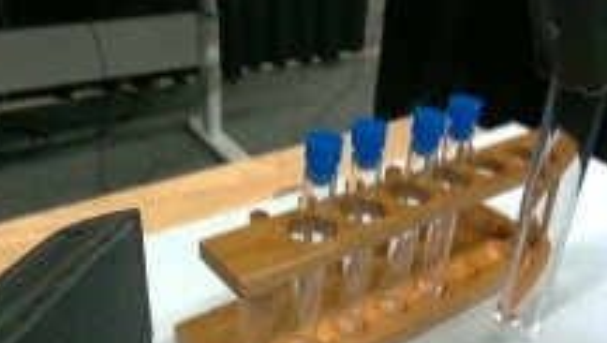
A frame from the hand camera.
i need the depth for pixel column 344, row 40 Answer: about 277.0 cm
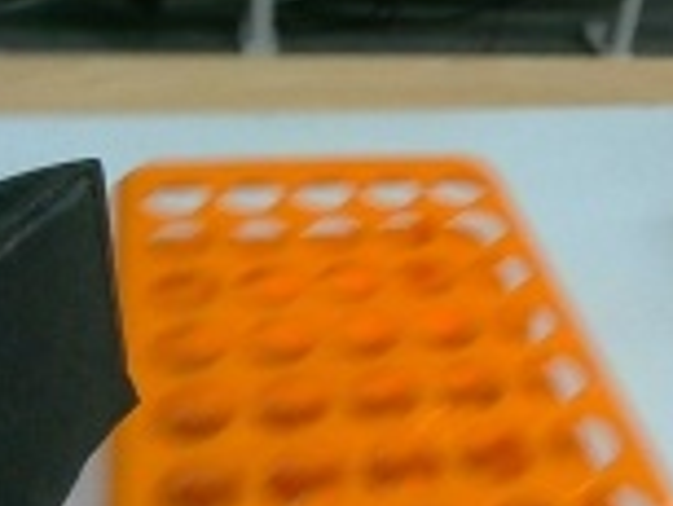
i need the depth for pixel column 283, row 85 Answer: about 50.9 cm
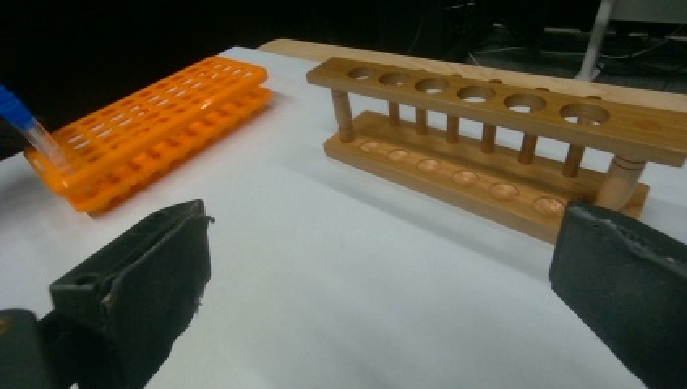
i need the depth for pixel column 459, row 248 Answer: about 23.8 cm
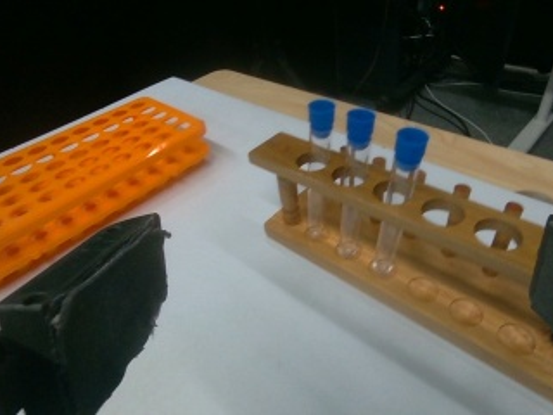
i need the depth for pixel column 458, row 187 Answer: about 22.5 cm
